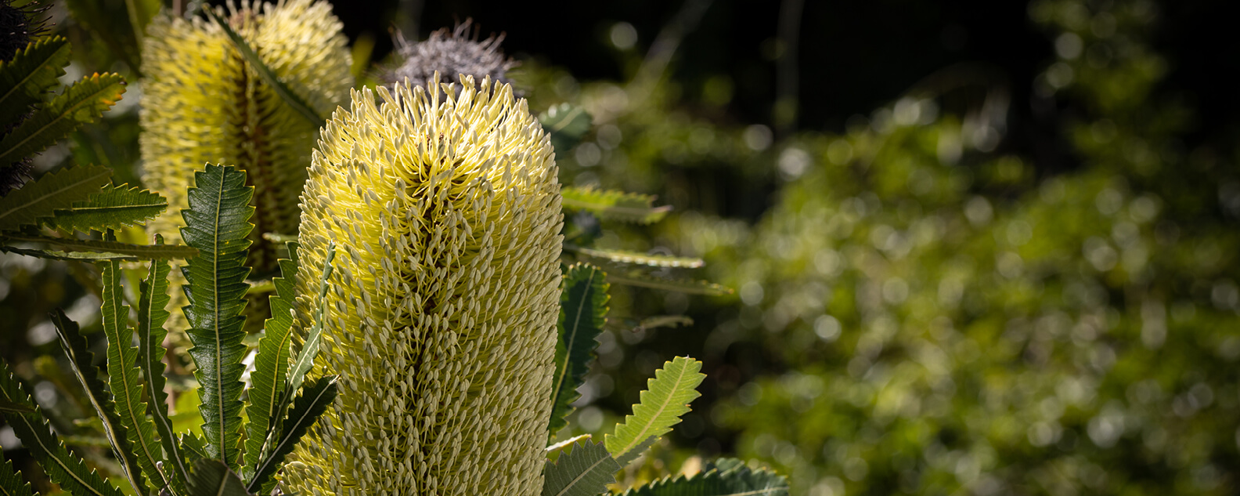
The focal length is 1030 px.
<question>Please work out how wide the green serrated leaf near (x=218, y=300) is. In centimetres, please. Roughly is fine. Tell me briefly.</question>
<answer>Just about 2 cm.</answer>
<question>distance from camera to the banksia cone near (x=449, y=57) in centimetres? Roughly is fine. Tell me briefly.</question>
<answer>I'd say 45 cm.</answer>
